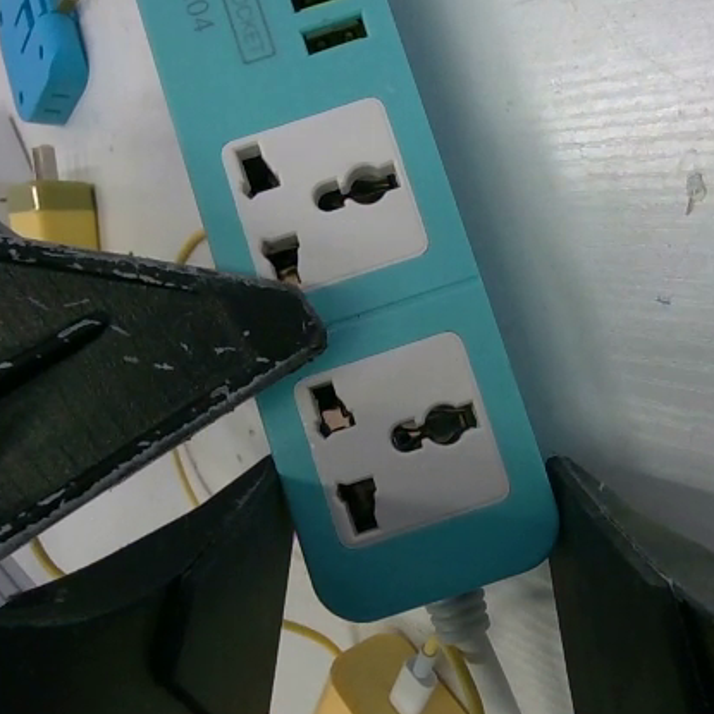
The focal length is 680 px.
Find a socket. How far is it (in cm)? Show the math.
Position in the image: (320, 183)
Endpoints: (241, 225), (405, 173)
Apparent size = √((405 − 241)² + (225 − 173)²) = 172 px
Physical size ≈ 3.3 cm
Distance = focal length × physical size / apparent size = 680 × 3.3 / 172 = 13.0 cm
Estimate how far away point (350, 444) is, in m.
0.127
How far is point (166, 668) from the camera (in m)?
0.073
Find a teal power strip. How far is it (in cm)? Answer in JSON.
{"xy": [405, 446], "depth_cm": 12.8}
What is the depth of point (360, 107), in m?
0.132
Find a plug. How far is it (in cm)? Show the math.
Position in the image: (54, 210)
Endpoints: (7, 196), (93, 196)
Apparent size = 93 − 7 = 86 px
Physical size ≈ 3.6 cm
Distance = focal length × physical size / apparent size = 680 × 3.6 / 86 = 28.5 cm
